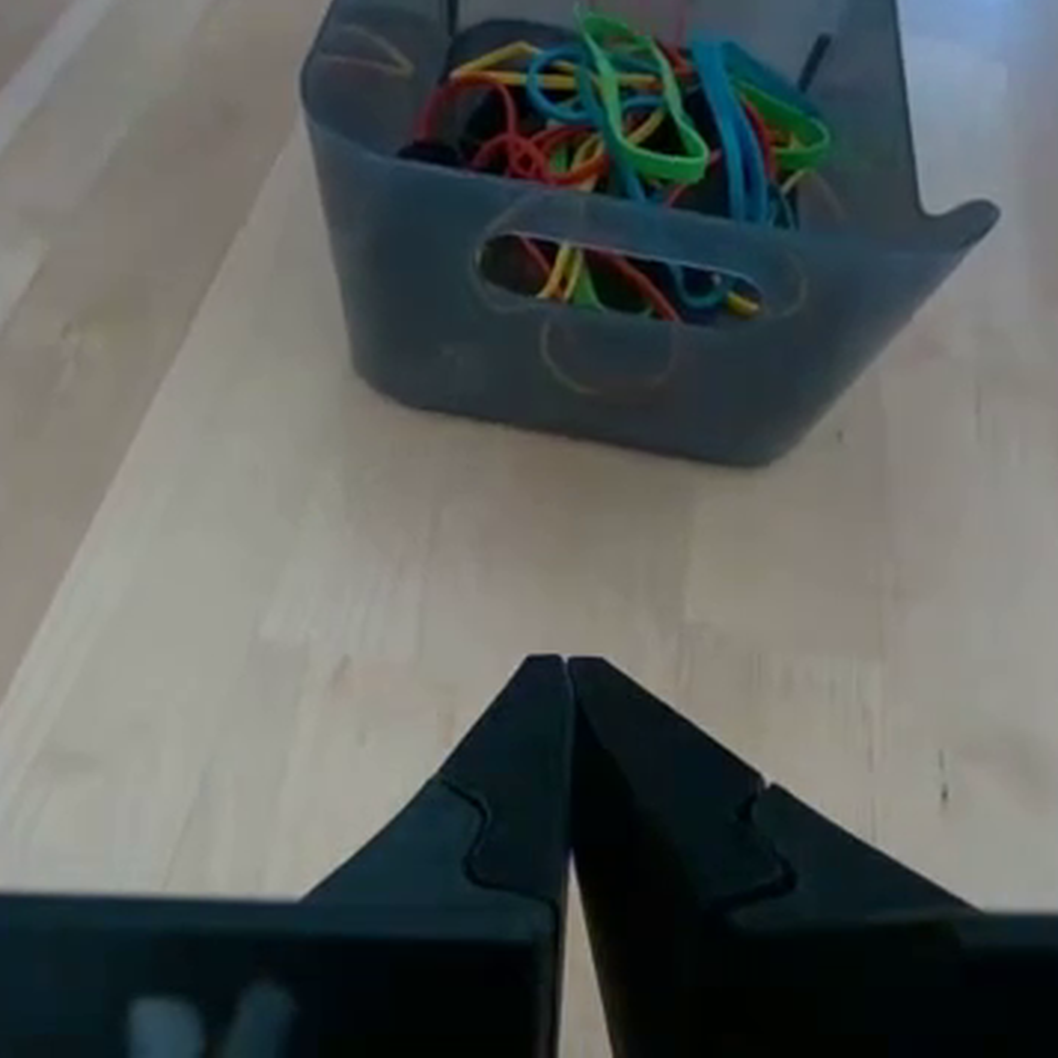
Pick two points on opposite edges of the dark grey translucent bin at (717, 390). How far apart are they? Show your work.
Real span ~ 13.0 cm
Edge pixels: (328, 227), (991, 227)
Span in the image = 991 - 328 = 663 px
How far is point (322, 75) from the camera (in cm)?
19.5
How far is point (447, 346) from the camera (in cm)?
22.2
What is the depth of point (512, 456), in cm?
24.4
